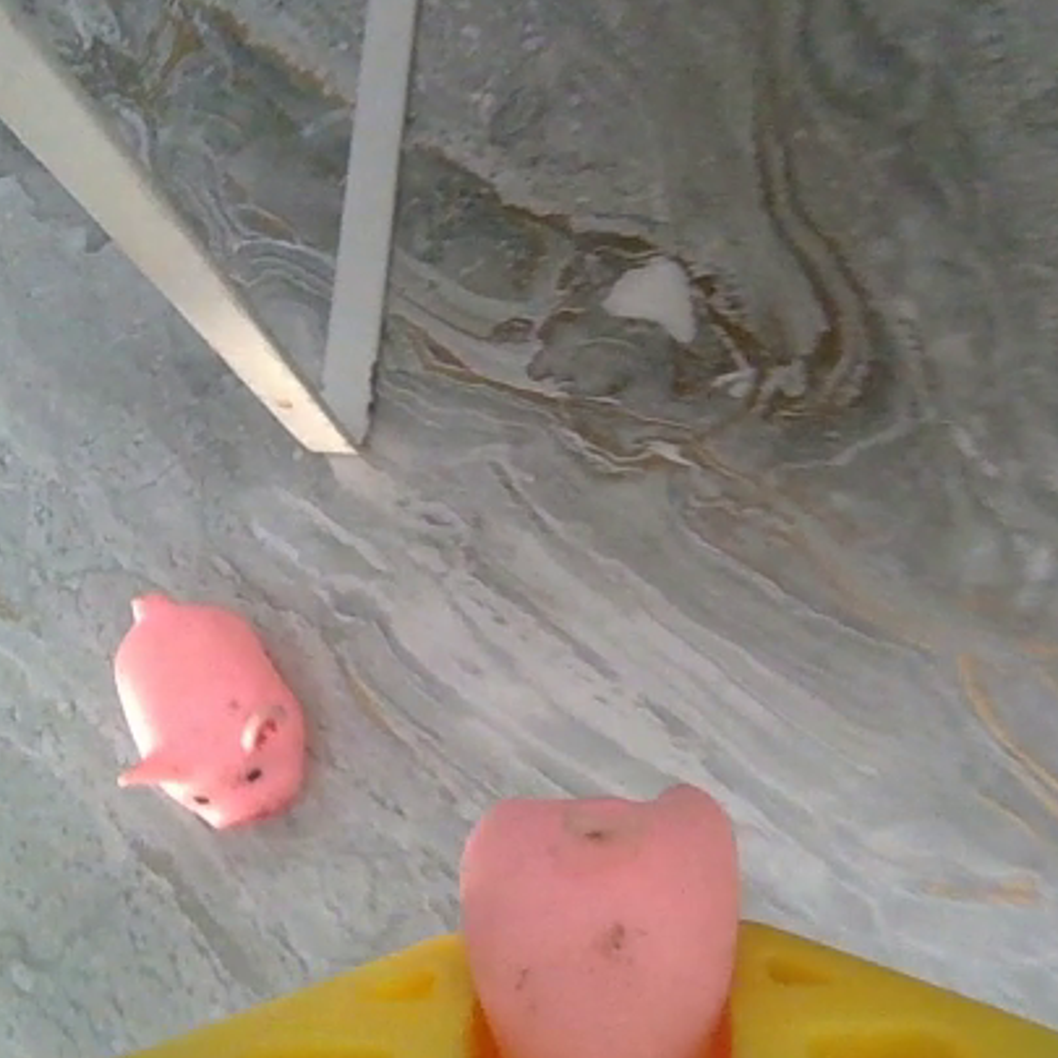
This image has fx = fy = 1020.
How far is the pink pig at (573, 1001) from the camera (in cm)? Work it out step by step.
True size ≈ 1.9 cm
Opposite edges: (479, 1001), (727, 1001)
Size in the image = 727 - 479 = 248 px
Depth = focal length * true size / size in the image = 1020 * 1.9 / 248 = 7.8 cm
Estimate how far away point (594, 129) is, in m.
0.242
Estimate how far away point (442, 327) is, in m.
0.236
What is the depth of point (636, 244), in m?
0.238
